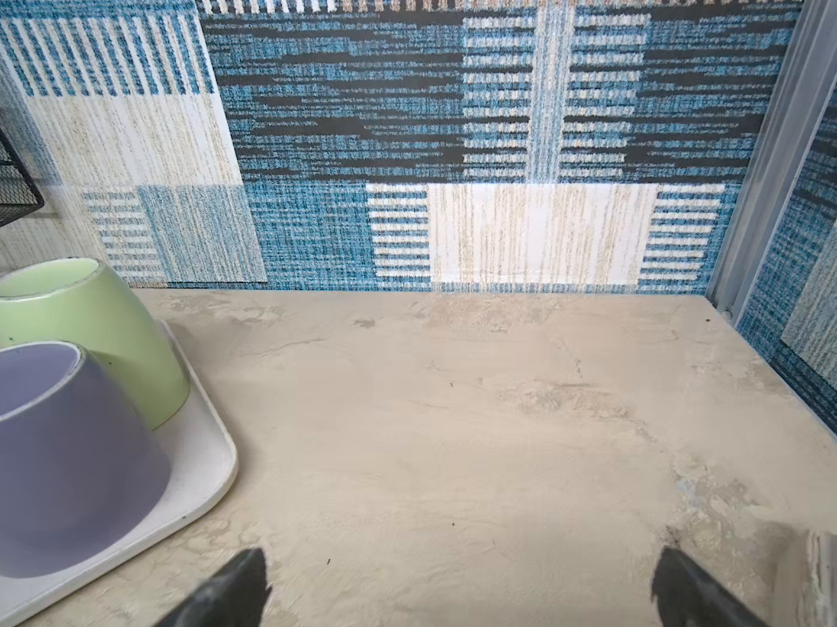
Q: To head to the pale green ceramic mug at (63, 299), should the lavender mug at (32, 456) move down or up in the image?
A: up
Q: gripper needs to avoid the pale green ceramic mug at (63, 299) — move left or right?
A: right
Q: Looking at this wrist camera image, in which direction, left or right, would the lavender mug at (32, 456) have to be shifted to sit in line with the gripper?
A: right
